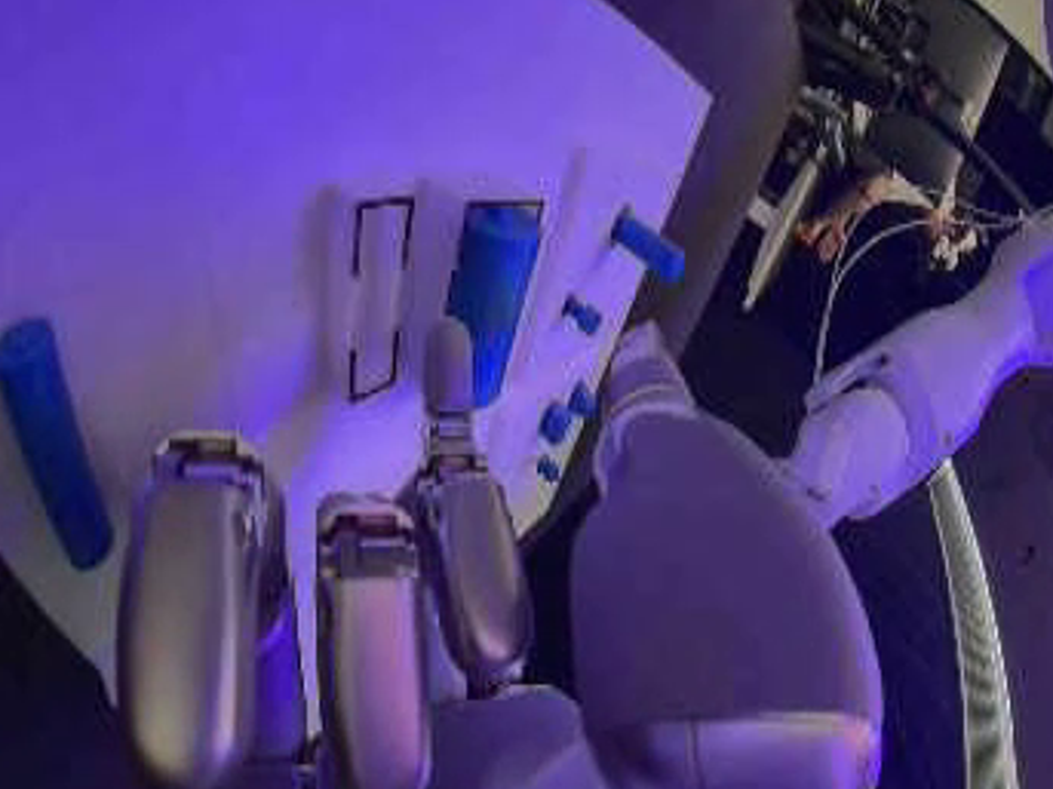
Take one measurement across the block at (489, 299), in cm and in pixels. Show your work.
True size ≈ 2.6 cm
Endpoints: (449, 291), (524, 307)
Apparent size = √((524 - 449)² + (307 - 291)²) = 77 px
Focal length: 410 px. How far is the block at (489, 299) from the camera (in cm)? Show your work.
Distance = focal length · true size / apparent size = 410 · 2.6 / 77 = 13.8 cm
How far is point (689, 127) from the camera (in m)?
0.245
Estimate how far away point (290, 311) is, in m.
0.105
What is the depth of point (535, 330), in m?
0.221
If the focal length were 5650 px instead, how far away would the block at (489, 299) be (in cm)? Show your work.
Distance = focal length · true size / apparent size = 5650 · 2.6 / 77 = 190.8 cm
